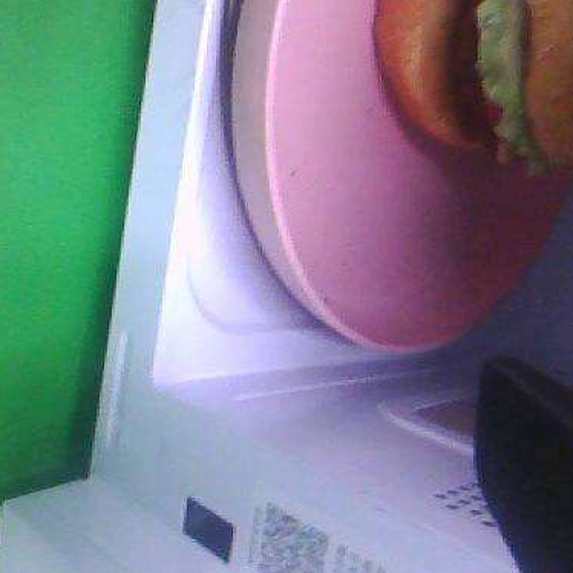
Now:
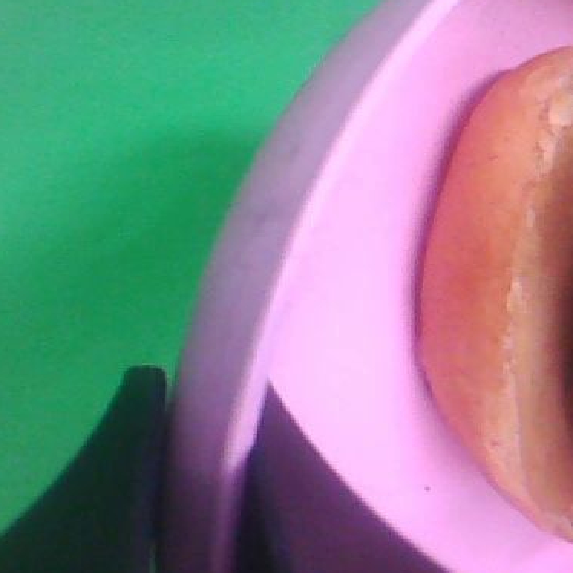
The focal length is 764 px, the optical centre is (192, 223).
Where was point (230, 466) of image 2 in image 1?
moved
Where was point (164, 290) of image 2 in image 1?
out of view
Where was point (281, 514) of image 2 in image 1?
on the gripper
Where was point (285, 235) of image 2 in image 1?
moved
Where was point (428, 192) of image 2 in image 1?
out of view
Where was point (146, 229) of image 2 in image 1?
out of view
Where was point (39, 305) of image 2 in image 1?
out of view
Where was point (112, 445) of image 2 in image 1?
on the gripper
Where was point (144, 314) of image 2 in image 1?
out of view
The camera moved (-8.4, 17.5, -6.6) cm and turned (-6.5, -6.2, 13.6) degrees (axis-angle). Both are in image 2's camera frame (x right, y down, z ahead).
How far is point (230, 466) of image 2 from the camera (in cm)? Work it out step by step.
Same point in image 1: it moved, so can't triangulate
Estimated depth ~ 8.8 cm
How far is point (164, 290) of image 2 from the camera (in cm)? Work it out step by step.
Same point in image 1: out of view, so can't triangulate
Estimated depth ~ 30.8 cm
